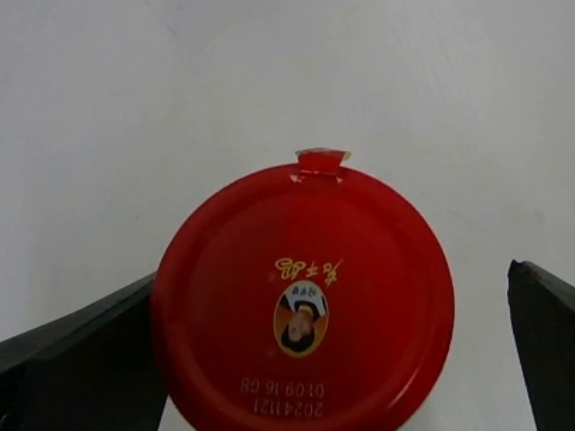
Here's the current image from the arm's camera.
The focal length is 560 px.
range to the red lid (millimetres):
116
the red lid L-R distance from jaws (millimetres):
left: 8
